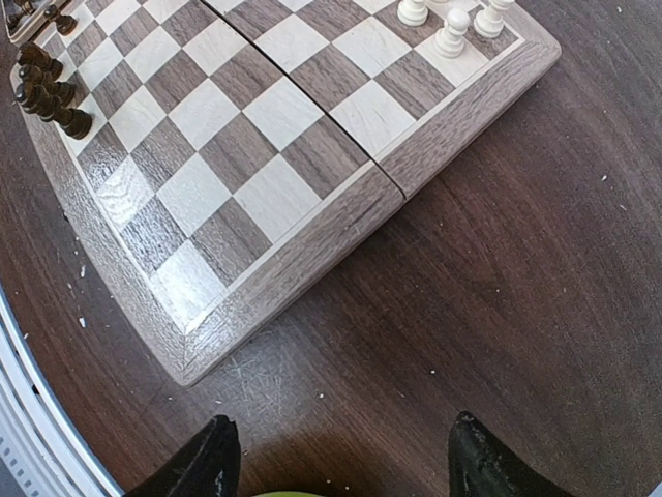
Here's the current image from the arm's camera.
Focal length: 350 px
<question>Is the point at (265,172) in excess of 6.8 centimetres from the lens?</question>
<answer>yep</answer>
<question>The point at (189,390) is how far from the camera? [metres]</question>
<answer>The camera is 0.177 metres from the point at (189,390).</answer>
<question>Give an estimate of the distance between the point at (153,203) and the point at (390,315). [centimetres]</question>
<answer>About 13.3 centimetres apart.</answer>
